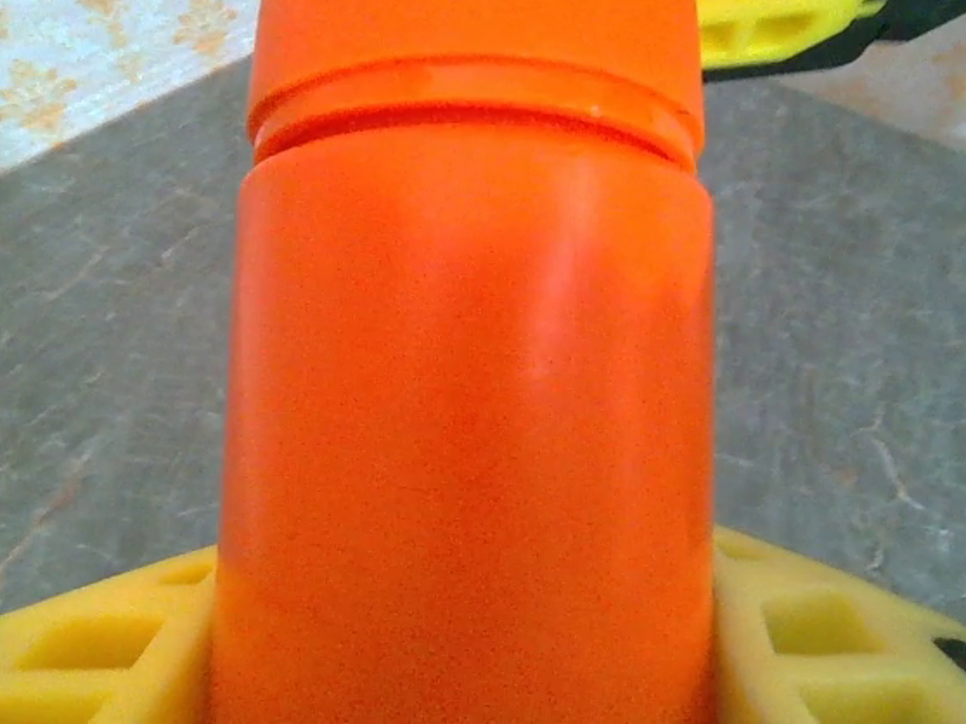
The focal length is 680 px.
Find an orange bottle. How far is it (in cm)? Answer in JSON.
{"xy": [468, 529], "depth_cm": 5.7}
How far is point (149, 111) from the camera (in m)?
0.527
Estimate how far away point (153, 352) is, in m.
0.373
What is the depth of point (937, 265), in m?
0.439
